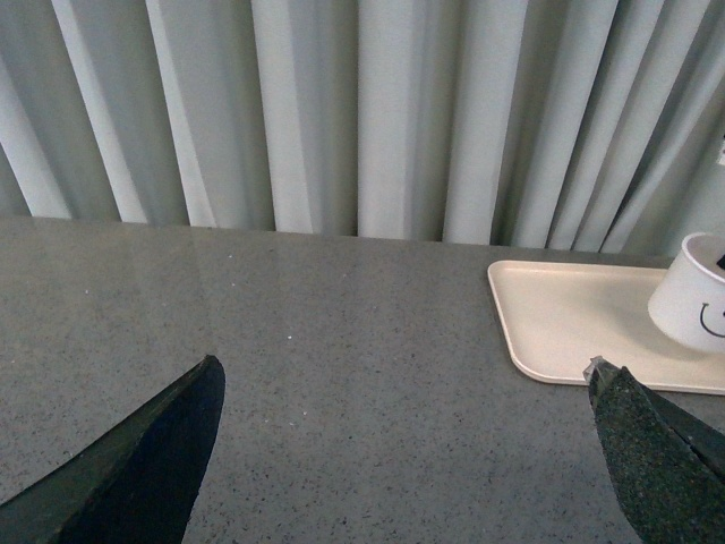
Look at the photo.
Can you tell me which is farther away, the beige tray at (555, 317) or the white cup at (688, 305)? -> The beige tray
